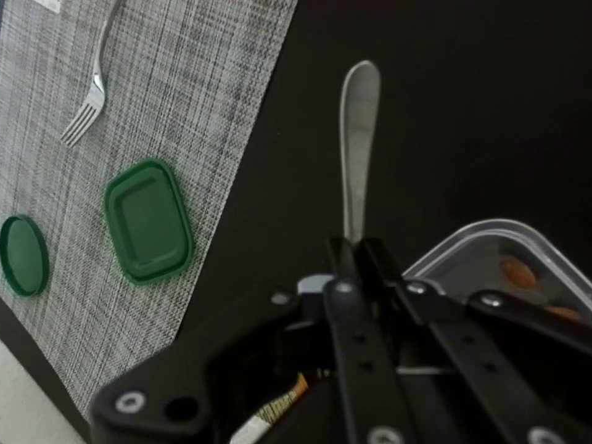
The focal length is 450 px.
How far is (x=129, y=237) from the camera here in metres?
0.371

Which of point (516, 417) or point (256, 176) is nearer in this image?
point (516, 417)

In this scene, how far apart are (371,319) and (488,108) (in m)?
0.153

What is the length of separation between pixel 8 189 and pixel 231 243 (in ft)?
1.056

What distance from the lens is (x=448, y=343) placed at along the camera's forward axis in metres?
0.099

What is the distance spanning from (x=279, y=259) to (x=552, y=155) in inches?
6.38

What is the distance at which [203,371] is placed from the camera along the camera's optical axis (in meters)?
0.092

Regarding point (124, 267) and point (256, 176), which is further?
point (124, 267)

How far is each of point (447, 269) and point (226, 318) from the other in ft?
0.445

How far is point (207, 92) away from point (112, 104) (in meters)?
0.108

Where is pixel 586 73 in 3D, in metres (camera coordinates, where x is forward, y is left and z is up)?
(0.198, -0.122, 0.062)

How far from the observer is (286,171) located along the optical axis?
284 millimetres

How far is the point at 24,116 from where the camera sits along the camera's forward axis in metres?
0.446

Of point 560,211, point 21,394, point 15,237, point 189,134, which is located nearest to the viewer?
point 560,211

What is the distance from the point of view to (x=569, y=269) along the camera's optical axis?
181 mm

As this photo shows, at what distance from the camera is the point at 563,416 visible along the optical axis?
0.077 m

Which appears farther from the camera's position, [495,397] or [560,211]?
[560,211]

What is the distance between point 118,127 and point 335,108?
0.199 meters

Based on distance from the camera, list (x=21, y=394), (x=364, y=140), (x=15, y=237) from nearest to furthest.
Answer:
(x=364, y=140) < (x=15, y=237) < (x=21, y=394)

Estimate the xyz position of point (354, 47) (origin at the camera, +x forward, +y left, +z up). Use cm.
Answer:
(25.0, -3.2, 9.6)

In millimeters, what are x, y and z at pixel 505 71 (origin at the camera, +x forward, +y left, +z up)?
(214, -96, 69)

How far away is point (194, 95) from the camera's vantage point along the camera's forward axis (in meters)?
0.317

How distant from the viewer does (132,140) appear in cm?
35.8
